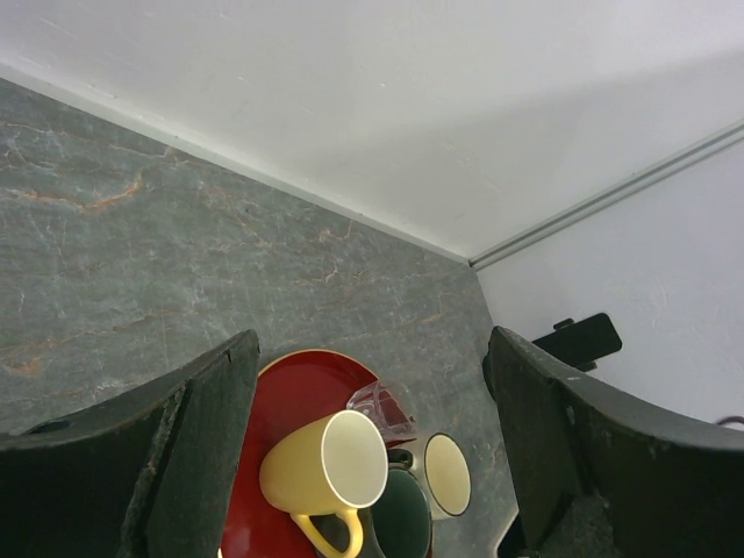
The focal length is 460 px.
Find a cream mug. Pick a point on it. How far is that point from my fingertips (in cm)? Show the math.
Where the fingertips would meet: pixel (373, 337), depth ≈ 14.9 cm
Cream mug: pixel (327, 470), depth ≈ 36.5 cm
Forward = object depth − fingertip depth = 36.5 − 14.9 = 21.6 cm
Right of the fingertips ≈ -4.0 cm
Down from the fingertips ≈ 13.4 cm
Straight-line distance = √(forward² + right² + down²) = √(21.6² + (-4.0)² + 13.4²) = 25.7 cm
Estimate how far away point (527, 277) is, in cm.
103.5
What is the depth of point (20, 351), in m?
0.331
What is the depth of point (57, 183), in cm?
40.3
